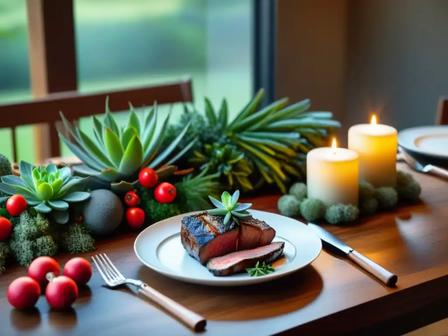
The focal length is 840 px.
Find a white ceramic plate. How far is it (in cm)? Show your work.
Position in the image: (190, 271)
Opposite edges: (136, 254), (320, 247)
Apparent span = sqrt((320 - 136)**2 + (254 - 247)**2) = 184 px
Real span ~ 26.3 cm
Depth = focal length * real span / apparent span = 840 * 26.3 / 184 = 120.1 cm
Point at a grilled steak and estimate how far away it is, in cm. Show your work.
Position in the image: (244, 259)
Opposite edges: (208, 269), (284, 246)
Apparent span = sqrt((284 - 208)**2 + (269 - 246)**2) = 79 px
Real span ~ 10.7 cm
Depth = focal length * real span / apparent span = 840 * 10.7 / 79 = 113.8 cm
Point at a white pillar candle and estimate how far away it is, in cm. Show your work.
Position in the image: (375, 152)
Opposite edges: (366, 124), (385, 185)
Apparent span = sqrt((385 - 366)**2 + (185 - 124)**2) = 64 px
Real span ~ 11.3 cm
Depth = focal length * real span / apparent span = 840 * 11.3 / 64 = 148.3 cm
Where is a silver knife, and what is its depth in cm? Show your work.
Position in the image: (355, 257)
Opposite edges: (308, 223), (395, 283)
Apparent span = sqrt((395 - 308)**2 + (283 - 223)**2) = 106 px
Real span ~ 15.0 cm
Depth = focal length * real span / apparent span = 840 * 15.0 / 106 = 118.9 cm
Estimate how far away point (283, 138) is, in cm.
150.3
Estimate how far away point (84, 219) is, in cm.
128.7
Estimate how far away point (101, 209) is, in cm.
128.0
